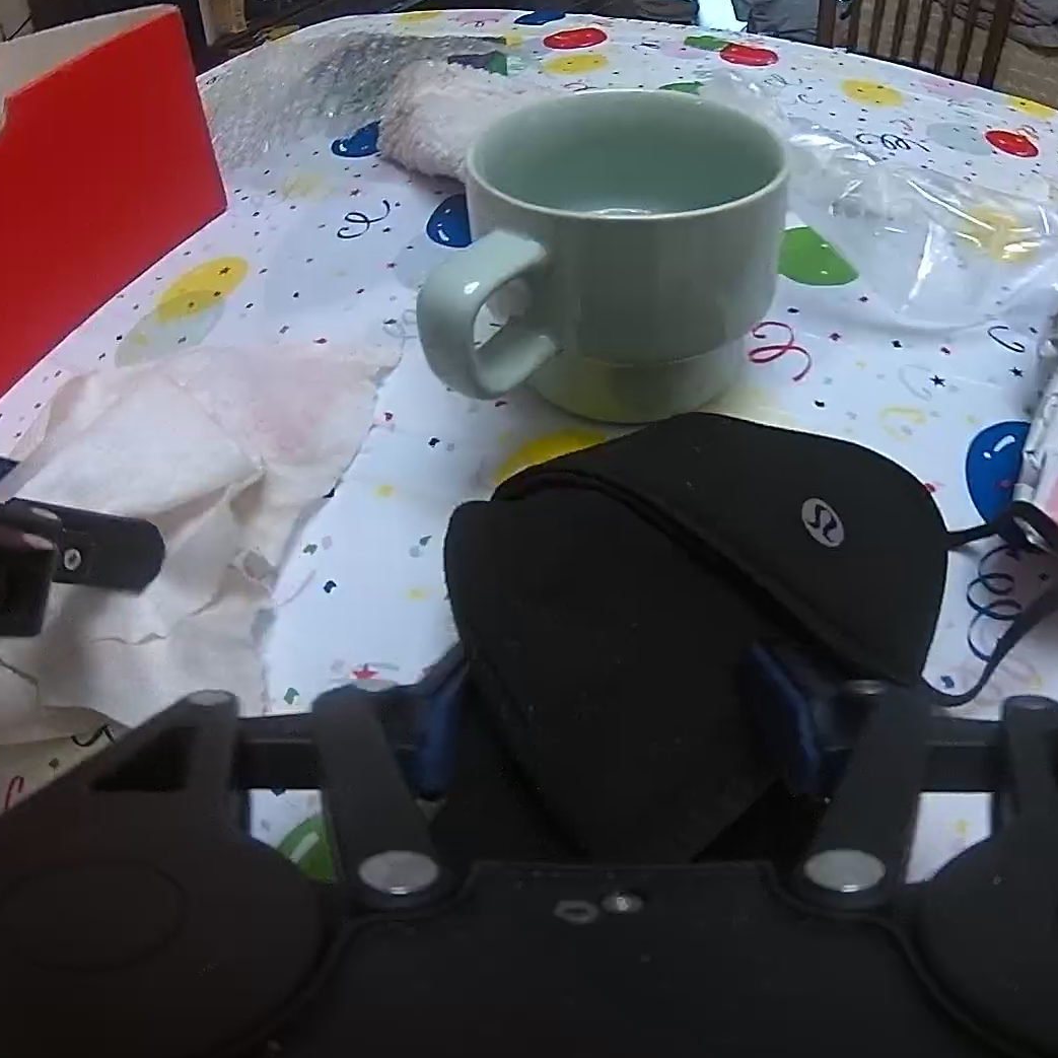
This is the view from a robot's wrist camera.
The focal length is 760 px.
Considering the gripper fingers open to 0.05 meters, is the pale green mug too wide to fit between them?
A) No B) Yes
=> B) Yes
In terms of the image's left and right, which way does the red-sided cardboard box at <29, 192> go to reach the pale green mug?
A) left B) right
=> B) right
